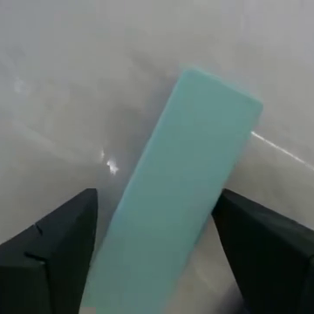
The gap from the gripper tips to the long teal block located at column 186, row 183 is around 0.9 inches.
